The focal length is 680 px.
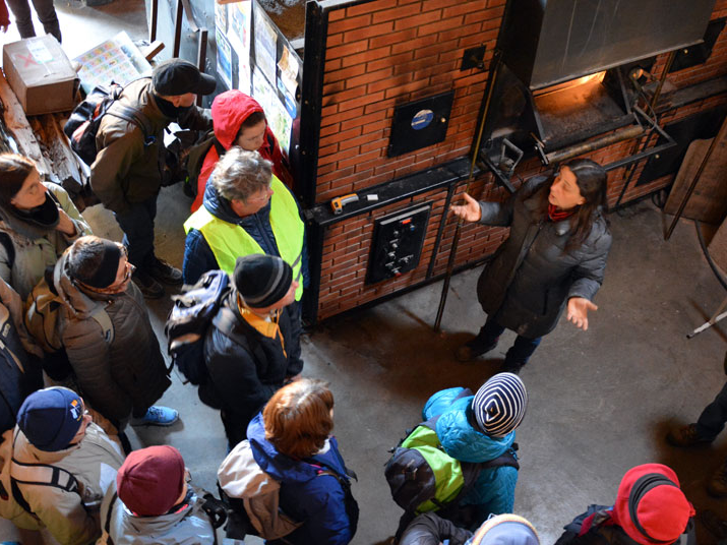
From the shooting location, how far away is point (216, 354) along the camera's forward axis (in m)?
3.20

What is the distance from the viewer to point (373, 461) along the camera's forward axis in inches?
173

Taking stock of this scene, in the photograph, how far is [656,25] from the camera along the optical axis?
14.0 feet

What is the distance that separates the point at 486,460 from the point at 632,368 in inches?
95.4

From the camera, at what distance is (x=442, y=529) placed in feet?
10.1

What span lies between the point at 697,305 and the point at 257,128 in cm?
379

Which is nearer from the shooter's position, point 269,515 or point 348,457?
point 269,515

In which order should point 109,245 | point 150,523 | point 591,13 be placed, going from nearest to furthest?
point 150,523
point 109,245
point 591,13

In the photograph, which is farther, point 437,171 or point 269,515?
point 437,171

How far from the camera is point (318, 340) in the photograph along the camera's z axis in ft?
16.5

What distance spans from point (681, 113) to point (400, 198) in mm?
2524

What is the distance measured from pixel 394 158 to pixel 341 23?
1.10 m

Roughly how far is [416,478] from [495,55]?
2.51 metres

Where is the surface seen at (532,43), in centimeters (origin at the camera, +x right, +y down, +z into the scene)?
(96, -130, 392)

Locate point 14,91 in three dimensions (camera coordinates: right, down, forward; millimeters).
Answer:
(-2587, -1346, 5042)

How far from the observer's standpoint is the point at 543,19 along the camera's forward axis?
378cm

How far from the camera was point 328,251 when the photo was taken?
4592 mm

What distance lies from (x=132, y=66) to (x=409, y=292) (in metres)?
2.76

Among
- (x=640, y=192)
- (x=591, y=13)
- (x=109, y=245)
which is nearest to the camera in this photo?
(x=109, y=245)

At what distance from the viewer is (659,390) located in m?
4.95

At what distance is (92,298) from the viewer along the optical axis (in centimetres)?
321

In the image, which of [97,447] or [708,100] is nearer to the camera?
[97,447]

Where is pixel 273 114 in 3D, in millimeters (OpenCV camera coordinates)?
(-601, -1048, 4537)
